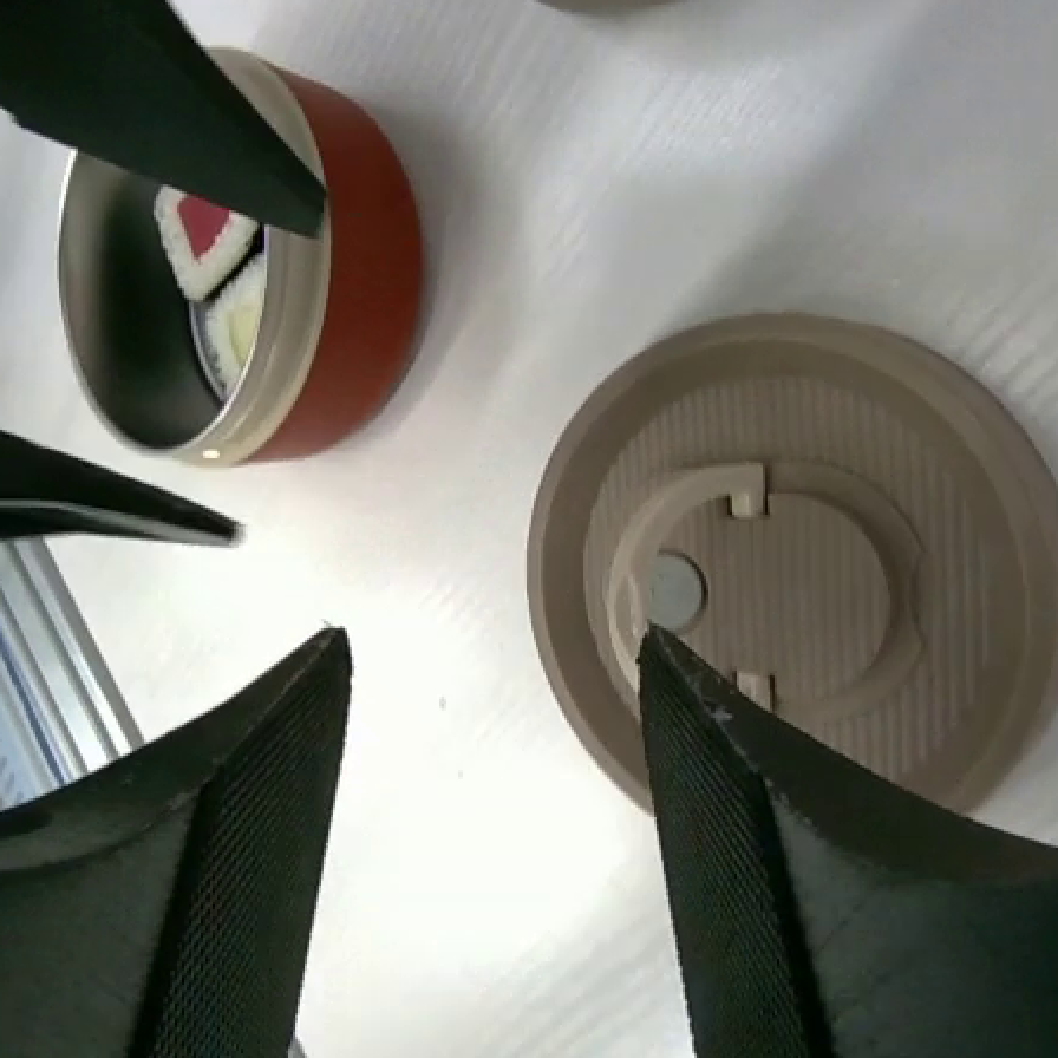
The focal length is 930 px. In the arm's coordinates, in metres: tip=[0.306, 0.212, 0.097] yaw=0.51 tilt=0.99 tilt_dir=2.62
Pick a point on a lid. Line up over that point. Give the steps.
Lid: at (811, 560)
Spot straight below the gripper: (680, 599)
Error right in the image ≈ 0.029 m
Error up in the image ≈ 0.011 m
Image right, in the arm's axes = (cos(yaw), sin(yaw)) = (cos(0.51), sin(0.51)) = (0.873, 0.488)
Image up, in the arm's axes = (-sin(yaw), cos(yaw)) = (-0.488, 0.873)
Move = error right × image right + error up × image up = 0.029 × (0.873, 0.488) + 0.011 × (-0.488, 0.873) = (0.020, 0.024) m
Goal = tip + move = (0.306, 0.212) + (0.020, 0.024) = (0.326, 0.236) m
Length of the move = √(0.020² + 0.024²) = 0.031 m
Lined up already (within 0.02 m)? 0.031 ≥ 0.02, so no
